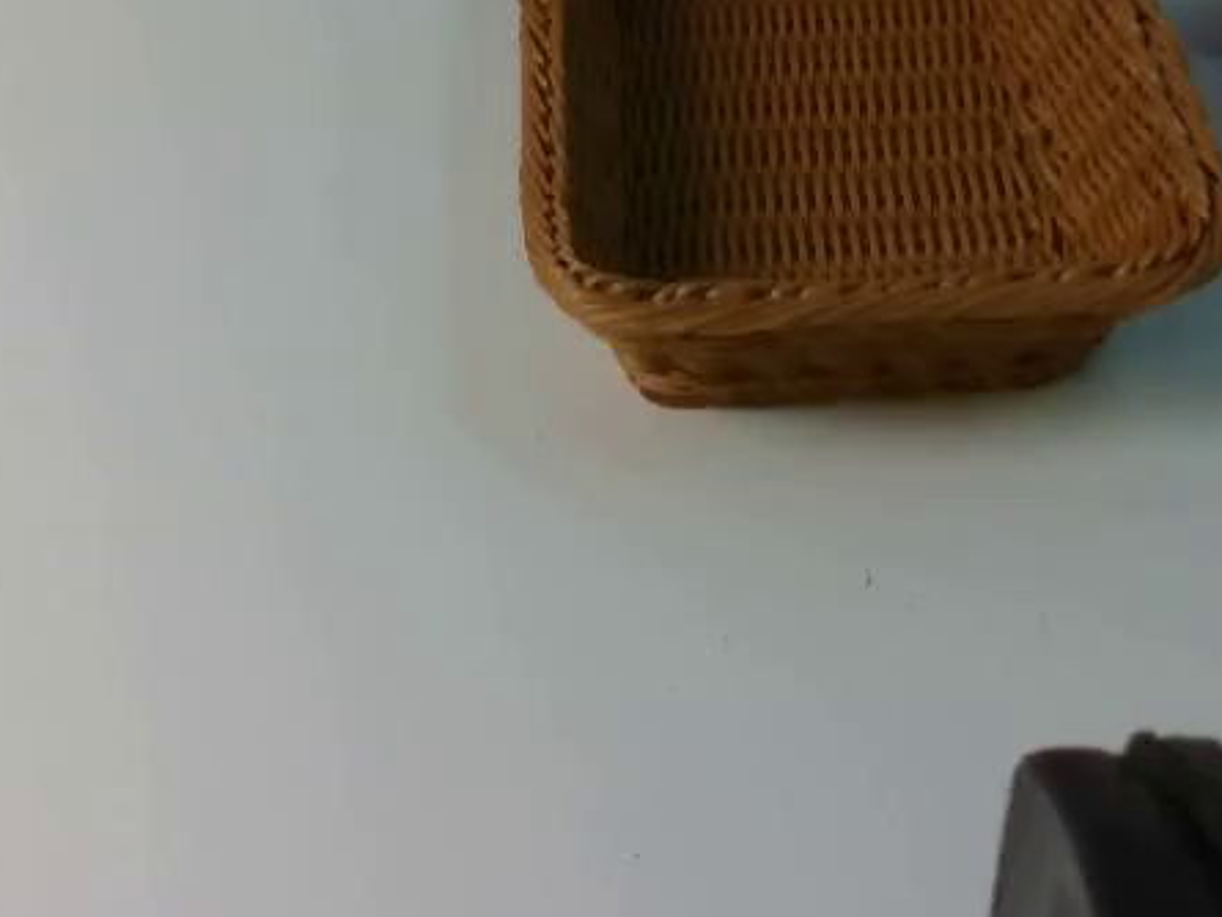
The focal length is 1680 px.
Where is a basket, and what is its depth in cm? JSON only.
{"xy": [858, 72], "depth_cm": 60.9}
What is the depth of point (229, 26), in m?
0.683
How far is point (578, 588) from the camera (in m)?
0.482
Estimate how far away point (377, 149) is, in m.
0.621
